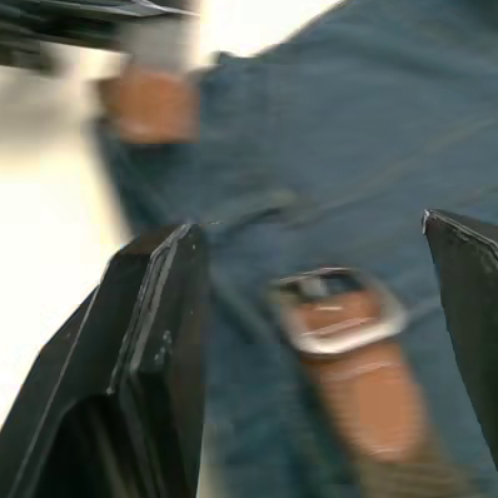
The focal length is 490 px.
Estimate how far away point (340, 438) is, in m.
0.156
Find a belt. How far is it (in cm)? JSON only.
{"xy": [339, 317], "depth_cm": 18.1}
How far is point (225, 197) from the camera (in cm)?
23.3
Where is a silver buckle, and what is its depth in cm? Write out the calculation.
Pixel: (309, 284)
Endpoints: (283, 326), (388, 290)
Size in the image = sqrt((388 - 283)^2 + (326 - 290)^2) = 111 px
True size: about 4.4 cm
Distance from the camera = focal length * true size / size in the image = 490 * 4.4 / 111 = 19.4 cm
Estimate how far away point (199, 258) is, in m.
0.087
